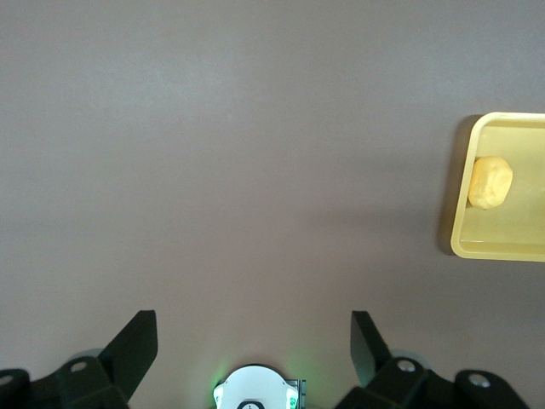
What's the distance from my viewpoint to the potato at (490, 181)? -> About 55.9 centimetres.
